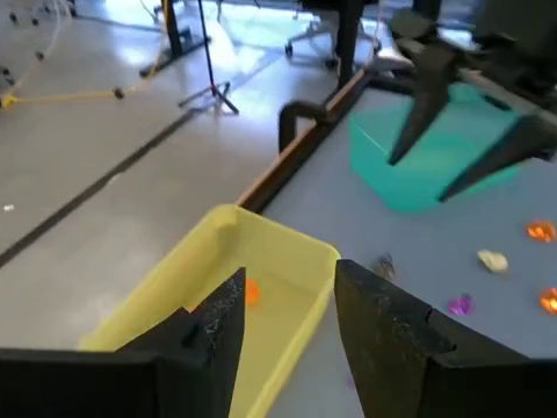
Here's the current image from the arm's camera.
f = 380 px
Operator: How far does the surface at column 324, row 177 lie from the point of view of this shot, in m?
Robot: 0.477 m
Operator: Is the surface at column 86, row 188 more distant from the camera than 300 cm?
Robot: Nope
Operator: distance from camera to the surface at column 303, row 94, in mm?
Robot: 2418 mm
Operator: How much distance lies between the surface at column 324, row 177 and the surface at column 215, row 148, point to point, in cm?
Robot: 160.1 cm
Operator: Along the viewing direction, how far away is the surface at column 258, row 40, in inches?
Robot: 122.4 in
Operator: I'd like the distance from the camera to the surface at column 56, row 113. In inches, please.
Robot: 91.6 in
